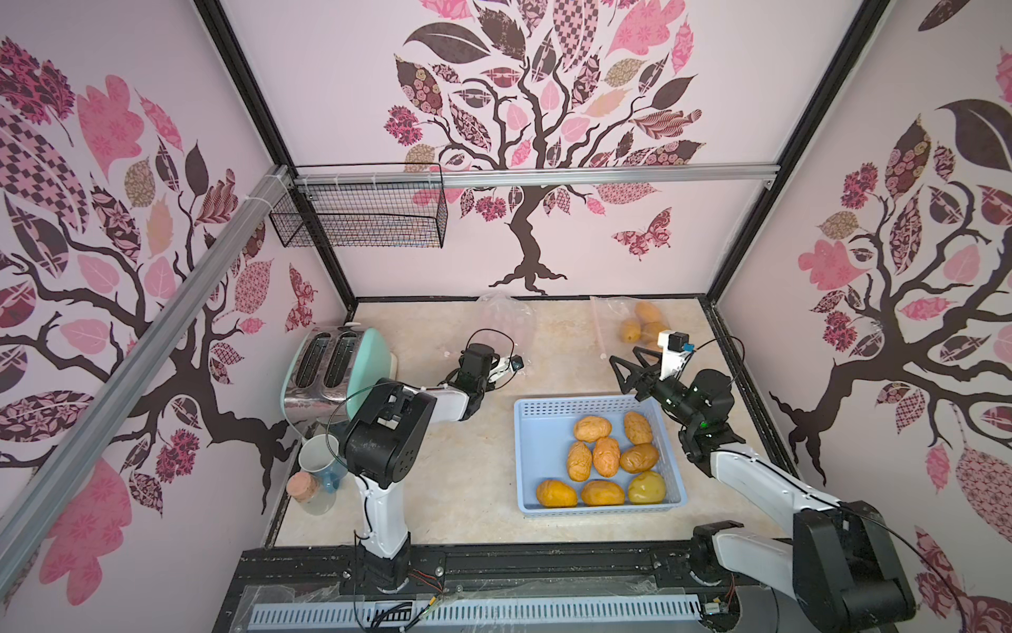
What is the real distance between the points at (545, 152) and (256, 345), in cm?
76.2
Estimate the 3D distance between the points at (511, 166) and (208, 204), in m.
0.631
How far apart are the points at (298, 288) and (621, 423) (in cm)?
89.7
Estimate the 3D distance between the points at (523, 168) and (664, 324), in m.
0.587
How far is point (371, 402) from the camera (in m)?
0.550
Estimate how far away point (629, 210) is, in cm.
105.5
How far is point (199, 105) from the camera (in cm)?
78.1
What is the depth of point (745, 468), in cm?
55.9
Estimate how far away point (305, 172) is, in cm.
93.4
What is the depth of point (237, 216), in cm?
75.9
